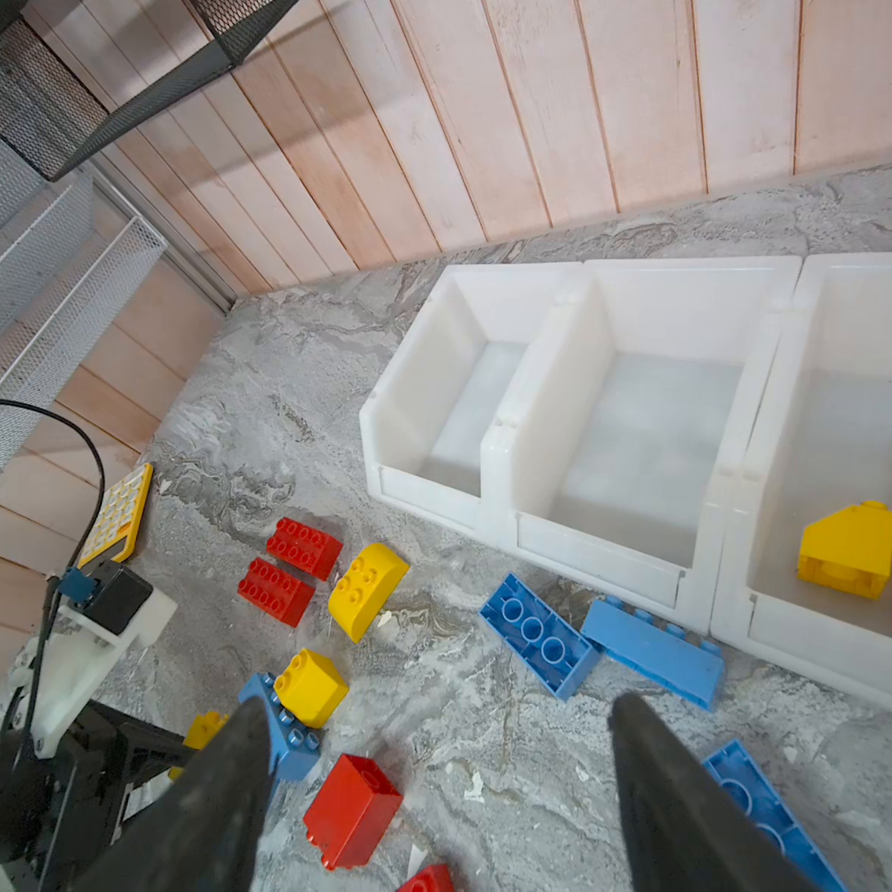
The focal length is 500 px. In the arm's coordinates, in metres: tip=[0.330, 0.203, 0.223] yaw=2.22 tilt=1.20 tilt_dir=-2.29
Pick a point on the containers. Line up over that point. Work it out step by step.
Containers: at (687, 266)
Spot straight below the gripper: (641, 806)
Gap right in the picture ~ 0.103 m
Gap up in the picture ~ 0.232 m
Picture right, in the arm's axes = (cos(yaw), sin(yaw)) = (cos(2.22), sin(2.22)) = (-0.605, 0.797)
Picture up, in the arm's axes = (-sin(yaw), cos(yaw)) = (-0.797, -0.605)
Move = gap right * picture right + gap up * picture up = 0.103 * (-0.605, 0.797) + 0.232 * (-0.797, -0.605) = (-0.247, -0.058) m
Goal = tip + move = (0.330, 0.203) + (-0.247, -0.058) = (0.083, 0.145) m
Distance to move = sqrt((-0.247)**2 + (-0.058)**2) = 0.254 m
Lined up already (within 0.02 m)? 0.254 >= 0.02, so no
